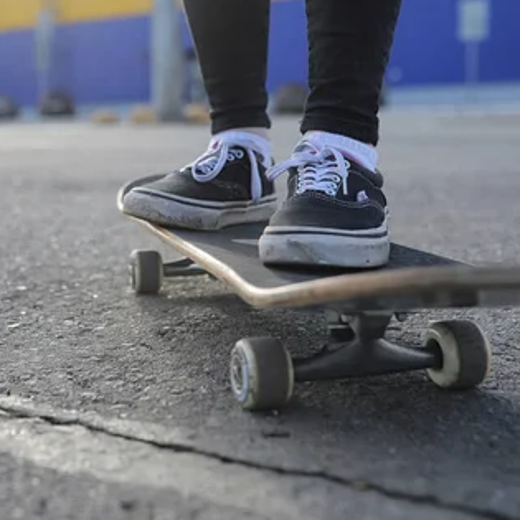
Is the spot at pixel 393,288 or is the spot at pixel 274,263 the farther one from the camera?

The spot at pixel 274,263.

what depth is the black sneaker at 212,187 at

1.69 meters.

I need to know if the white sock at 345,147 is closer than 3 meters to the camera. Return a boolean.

True

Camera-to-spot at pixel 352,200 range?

1.46 meters.

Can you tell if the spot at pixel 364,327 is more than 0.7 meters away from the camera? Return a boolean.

True

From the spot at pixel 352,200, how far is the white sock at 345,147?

0.08 meters.

